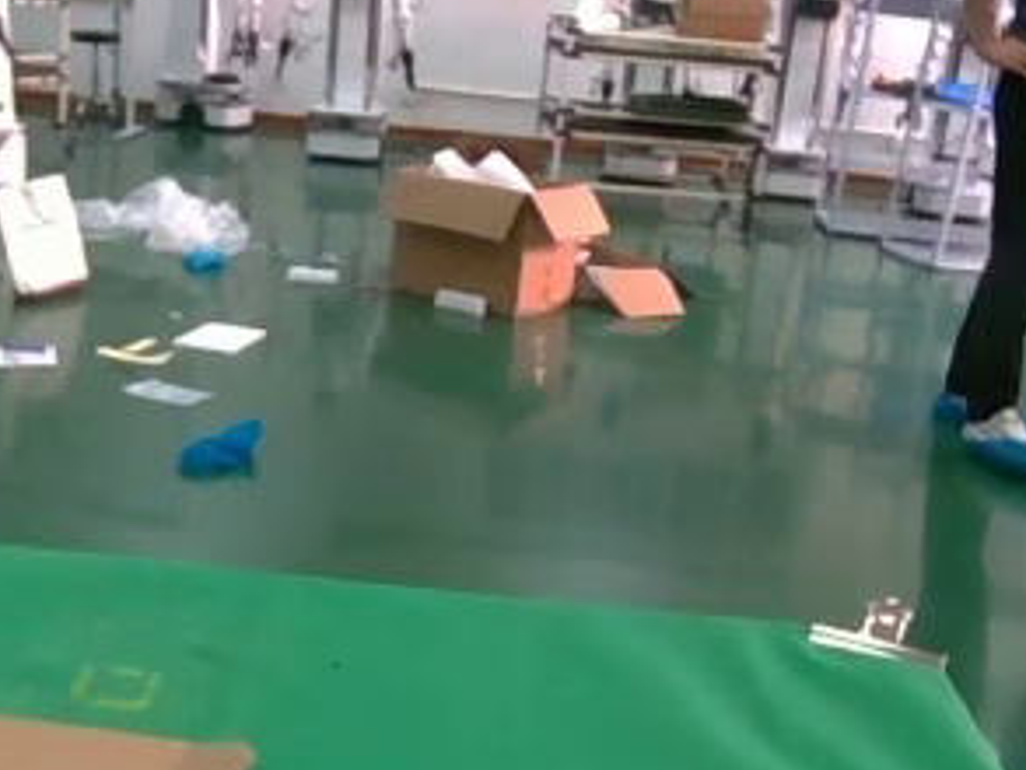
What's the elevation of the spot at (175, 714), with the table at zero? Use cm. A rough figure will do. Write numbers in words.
Zero centimetres.

